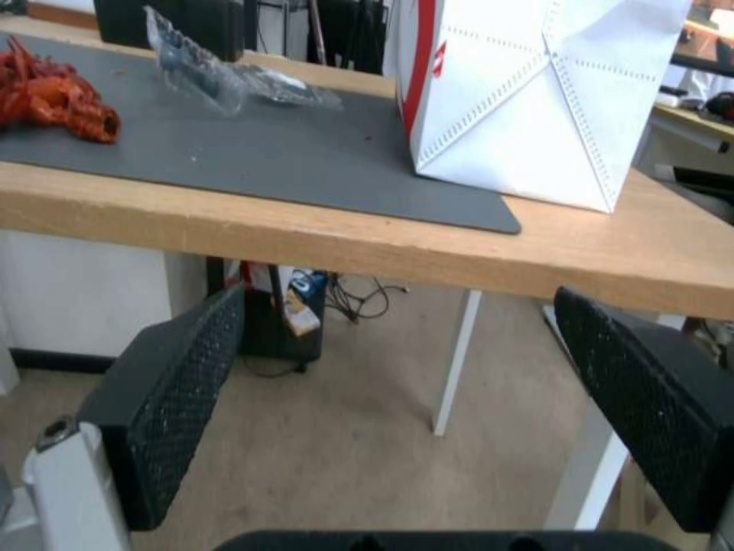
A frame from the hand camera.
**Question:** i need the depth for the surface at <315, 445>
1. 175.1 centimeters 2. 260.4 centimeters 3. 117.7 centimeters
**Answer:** 3

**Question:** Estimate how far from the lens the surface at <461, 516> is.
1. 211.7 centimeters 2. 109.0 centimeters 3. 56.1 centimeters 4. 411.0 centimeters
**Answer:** 2

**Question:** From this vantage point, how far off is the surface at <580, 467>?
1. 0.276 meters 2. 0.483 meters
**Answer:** 2

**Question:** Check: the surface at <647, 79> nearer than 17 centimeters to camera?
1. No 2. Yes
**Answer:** 1

